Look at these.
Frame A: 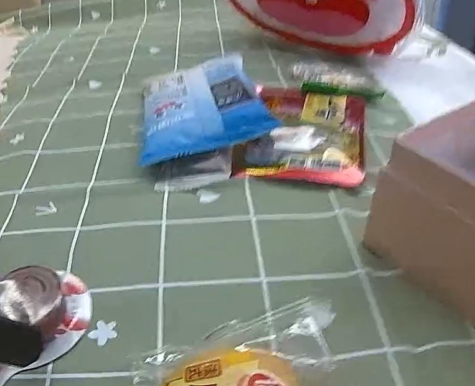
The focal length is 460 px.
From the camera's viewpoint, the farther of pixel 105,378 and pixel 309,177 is pixel 309,177.
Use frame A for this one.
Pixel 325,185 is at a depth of 29.0 centimetres.
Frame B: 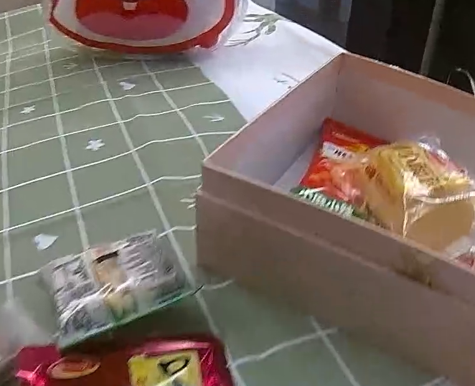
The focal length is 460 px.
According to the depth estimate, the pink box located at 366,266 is 19.4 centimetres from the camera.
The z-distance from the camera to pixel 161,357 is 19.6 centimetres.
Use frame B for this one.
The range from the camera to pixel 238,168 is 25.2 centimetres.
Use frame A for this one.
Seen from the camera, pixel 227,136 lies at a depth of 29.5 centimetres.
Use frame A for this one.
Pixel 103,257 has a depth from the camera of 23.8 centimetres.
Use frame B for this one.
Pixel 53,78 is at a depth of 46.8 centimetres.
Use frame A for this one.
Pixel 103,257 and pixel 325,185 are 14.1 centimetres apart.
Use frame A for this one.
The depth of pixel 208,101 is 32.9 centimetres.
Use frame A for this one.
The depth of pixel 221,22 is 60.0 centimetres.
